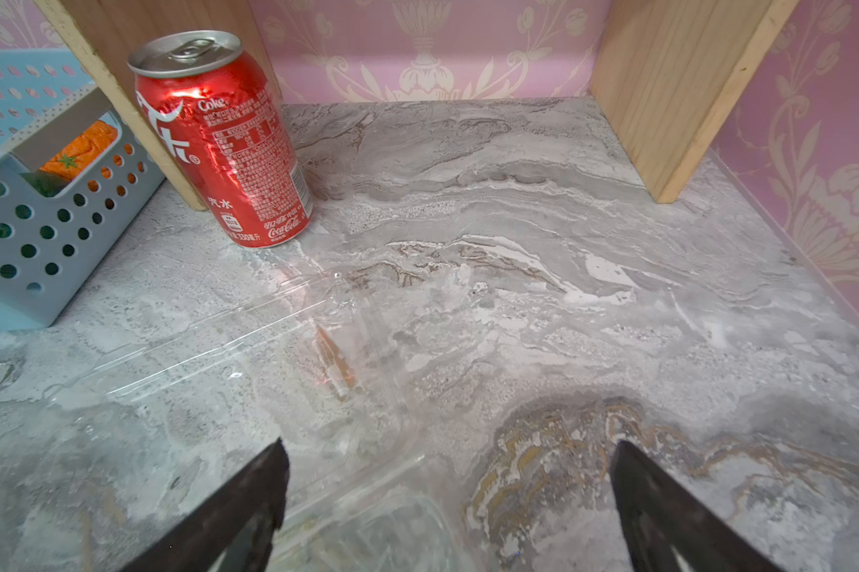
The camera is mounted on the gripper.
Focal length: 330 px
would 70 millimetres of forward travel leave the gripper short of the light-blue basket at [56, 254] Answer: Yep.
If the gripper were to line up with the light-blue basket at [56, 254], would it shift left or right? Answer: Left.
